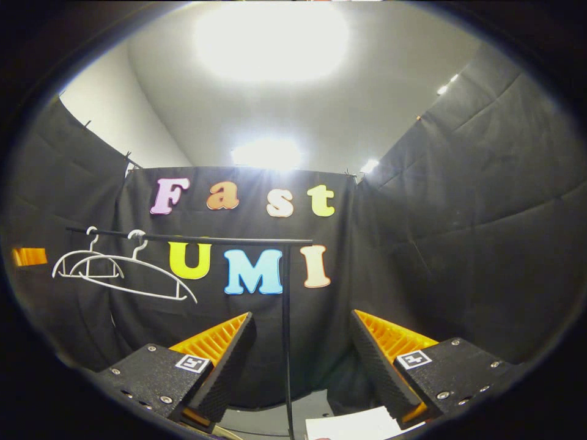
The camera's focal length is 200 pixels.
Input: Where along the depth axis is the booth wall near (458,244), counting from the camera? Measure in cm.
Output: 48
Input: Compute the norm of the vector from the spot at pixel (295,294) to the spot at pixel (237,148). Measure in cm.
Output: 306
Input: How far is the spot at pixel (329,266) to the booth wall near (458,244)? Measure in cm.
Output: 86
Input: Identify whichever of the spot at pixel (419,222) and the spot at pixel (295,294) lies farther from the camera.
Output: spot at pixel (295,294)
Input: Tell me the distance from the viewpoint to the spot at pixel (261,257). Measure in cm.
Output: 120
Input: Check if the spot at pixel (194,218) is closer to camera than the spot at pixel (237,148). Reply YES or NO.
Output: YES.
Input: What's the range from the camera to the spot at pixel (320,198)? Measure in cm.
Output: 148
Input: distance from camera to the spot at pixel (329,266)? Measure in cm.
Output: 124
